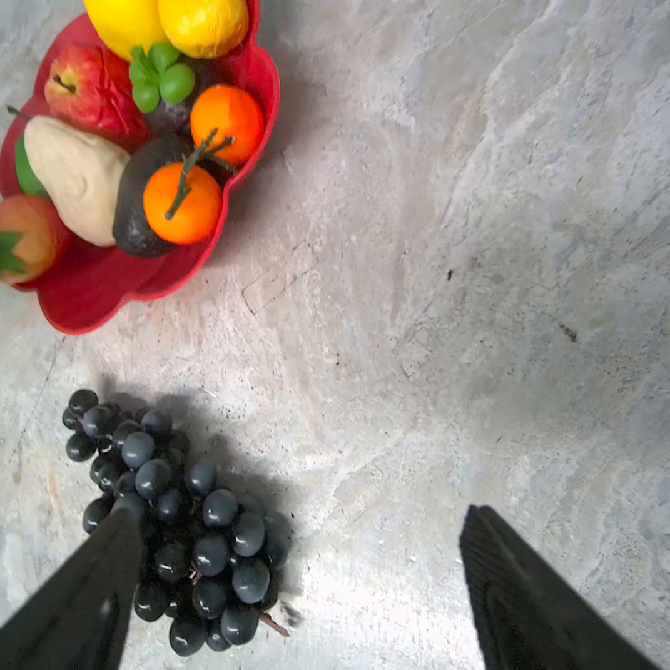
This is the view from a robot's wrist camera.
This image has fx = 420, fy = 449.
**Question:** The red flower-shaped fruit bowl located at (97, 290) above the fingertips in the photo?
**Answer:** Yes.

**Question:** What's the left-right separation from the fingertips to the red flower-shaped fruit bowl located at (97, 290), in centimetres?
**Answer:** Left by 13.9 centimetres.

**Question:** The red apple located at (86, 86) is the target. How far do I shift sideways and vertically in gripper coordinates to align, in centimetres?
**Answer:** Left by 14.2 centimetres, then up by 7.4 centimetres.

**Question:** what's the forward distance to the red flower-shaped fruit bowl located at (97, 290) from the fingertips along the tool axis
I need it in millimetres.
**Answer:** 206 millimetres.

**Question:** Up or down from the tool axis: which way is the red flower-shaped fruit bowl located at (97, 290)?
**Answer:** Down.

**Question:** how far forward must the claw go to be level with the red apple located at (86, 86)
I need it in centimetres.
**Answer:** 25.7 centimetres.

